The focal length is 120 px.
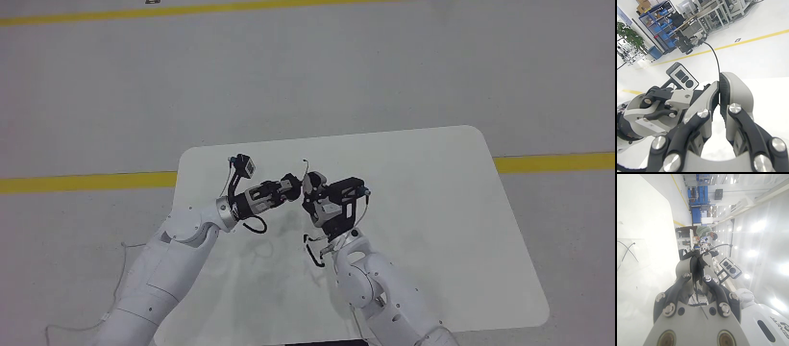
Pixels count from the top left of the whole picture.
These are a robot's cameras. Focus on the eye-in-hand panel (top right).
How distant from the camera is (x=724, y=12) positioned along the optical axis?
3421mm

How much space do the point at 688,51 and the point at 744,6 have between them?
2.16 metres

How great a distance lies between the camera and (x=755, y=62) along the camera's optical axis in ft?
5.27

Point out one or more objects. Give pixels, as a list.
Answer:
- black zip tie (716,57)

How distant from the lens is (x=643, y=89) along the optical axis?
3.50m

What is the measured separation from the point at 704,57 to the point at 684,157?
286.2 cm

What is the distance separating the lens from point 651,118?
0.17 m

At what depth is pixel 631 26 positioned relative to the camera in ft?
15.29

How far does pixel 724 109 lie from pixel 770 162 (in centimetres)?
5.8

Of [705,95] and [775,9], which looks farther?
[775,9]

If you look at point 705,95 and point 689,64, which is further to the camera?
point 689,64

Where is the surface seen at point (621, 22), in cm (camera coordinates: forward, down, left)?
(482.0, -241.0, 298.5)

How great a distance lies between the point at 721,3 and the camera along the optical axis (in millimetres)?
3196

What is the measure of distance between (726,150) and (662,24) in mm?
5077

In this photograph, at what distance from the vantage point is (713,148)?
13.49 inches

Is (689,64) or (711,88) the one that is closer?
(711,88)

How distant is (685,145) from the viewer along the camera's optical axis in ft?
0.24

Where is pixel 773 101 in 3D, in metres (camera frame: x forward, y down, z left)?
(0.332, 0.046, -0.214)
